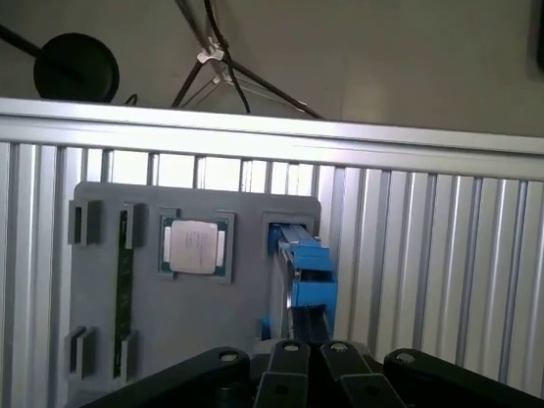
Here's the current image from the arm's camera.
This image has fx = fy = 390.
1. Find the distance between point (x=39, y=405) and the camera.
About 338 millimetres.
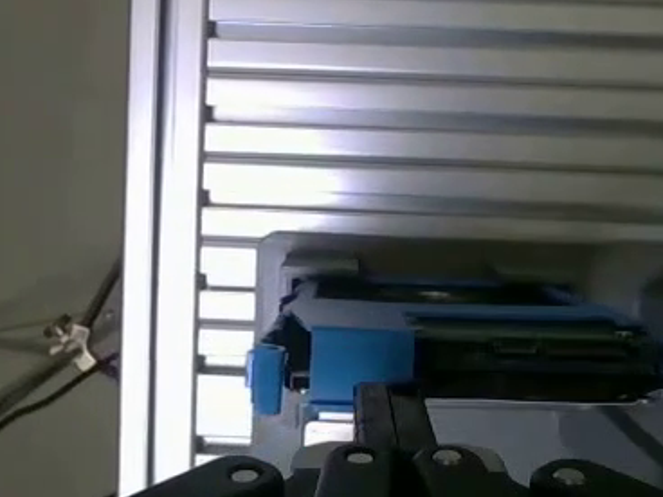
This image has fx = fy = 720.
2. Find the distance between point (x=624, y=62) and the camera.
About 327 millimetres.
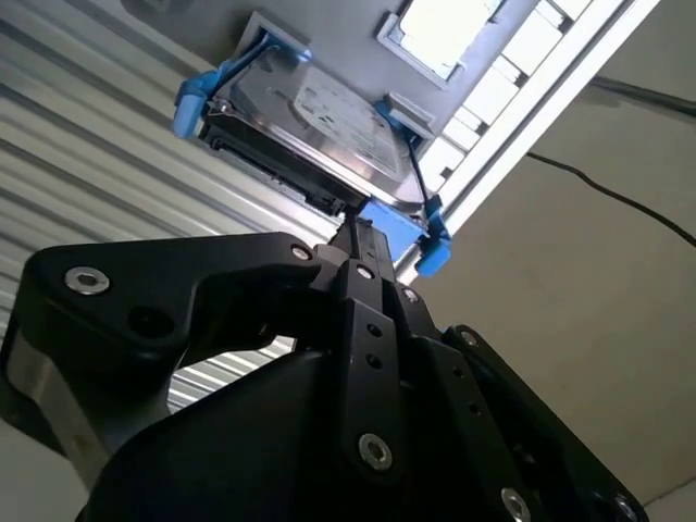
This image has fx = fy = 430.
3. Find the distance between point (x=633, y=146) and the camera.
About 1149 millimetres.
